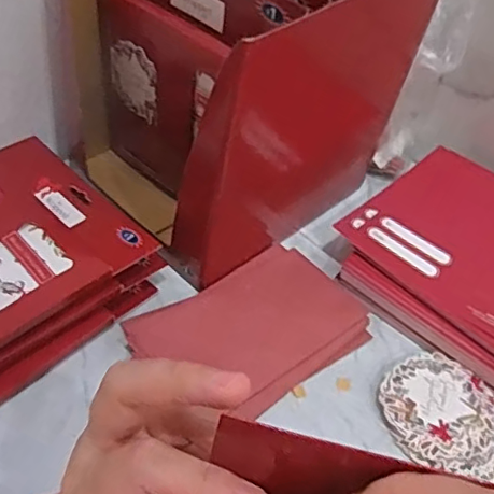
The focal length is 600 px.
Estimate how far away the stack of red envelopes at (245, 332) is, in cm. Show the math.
Endpoints: (134, 356), (313, 264)
True size ≈ 16.5 cm
Apparent size = √((313 − 134)² + (356 − 264)²) = 201 px
Depth = focal length × true size ÷ apparent size = 600 × 16.5 ÷ 201 = 49.3 cm
